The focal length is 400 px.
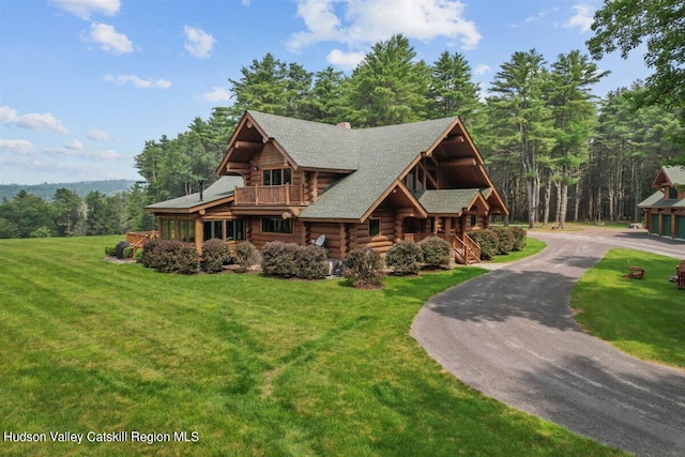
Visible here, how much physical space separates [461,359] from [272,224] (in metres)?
17.9

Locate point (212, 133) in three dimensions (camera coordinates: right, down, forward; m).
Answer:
(-26.15, -19.16, 79.56)

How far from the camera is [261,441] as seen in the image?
6207mm

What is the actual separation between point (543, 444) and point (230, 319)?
9372 millimetres

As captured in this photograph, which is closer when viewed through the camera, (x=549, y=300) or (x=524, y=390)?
(x=524, y=390)

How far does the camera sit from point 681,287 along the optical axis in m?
17.0

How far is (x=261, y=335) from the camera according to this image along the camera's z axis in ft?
36.6

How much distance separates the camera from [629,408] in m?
7.22

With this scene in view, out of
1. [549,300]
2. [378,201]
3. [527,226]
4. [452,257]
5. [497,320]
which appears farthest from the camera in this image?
[527,226]

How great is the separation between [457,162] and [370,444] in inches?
933

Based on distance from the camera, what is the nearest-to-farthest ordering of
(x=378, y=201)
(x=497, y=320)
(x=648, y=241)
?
1. (x=497, y=320)
2. (x=378, y=201)
3. (x=648, y=241)

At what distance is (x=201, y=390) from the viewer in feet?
26.0

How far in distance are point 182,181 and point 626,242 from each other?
60475 millimetres

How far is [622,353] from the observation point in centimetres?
995

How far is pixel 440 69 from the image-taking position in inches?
2196

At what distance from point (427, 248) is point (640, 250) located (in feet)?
66.3

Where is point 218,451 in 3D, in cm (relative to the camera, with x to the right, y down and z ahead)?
(-188, 339, 602)

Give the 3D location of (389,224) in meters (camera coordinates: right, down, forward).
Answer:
(2.78, -0.26, 23.61)

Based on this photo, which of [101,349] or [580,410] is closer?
[580,410]

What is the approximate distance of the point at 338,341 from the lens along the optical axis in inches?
416

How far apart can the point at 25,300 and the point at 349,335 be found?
12960mm

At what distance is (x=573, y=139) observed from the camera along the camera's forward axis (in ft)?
173

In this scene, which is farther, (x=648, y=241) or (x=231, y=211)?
(x=648, y=241)
